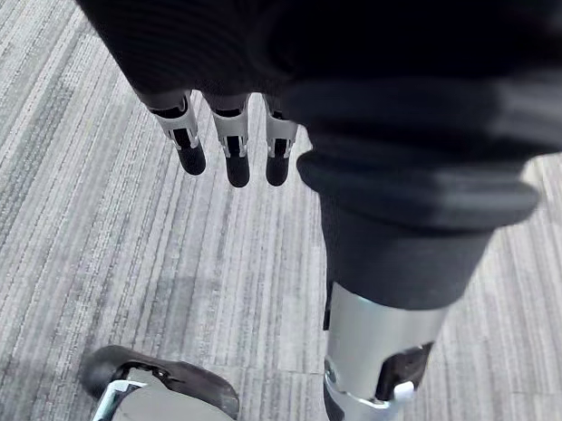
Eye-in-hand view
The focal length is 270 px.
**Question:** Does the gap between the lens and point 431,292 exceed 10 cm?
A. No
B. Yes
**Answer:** A

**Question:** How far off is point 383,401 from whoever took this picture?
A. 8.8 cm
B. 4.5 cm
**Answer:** A

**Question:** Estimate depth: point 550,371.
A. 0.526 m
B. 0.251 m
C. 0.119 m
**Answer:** A

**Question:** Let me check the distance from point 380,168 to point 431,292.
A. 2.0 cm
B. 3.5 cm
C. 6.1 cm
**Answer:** B

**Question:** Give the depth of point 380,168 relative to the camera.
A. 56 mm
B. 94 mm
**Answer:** A

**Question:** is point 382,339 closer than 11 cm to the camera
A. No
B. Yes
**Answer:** B

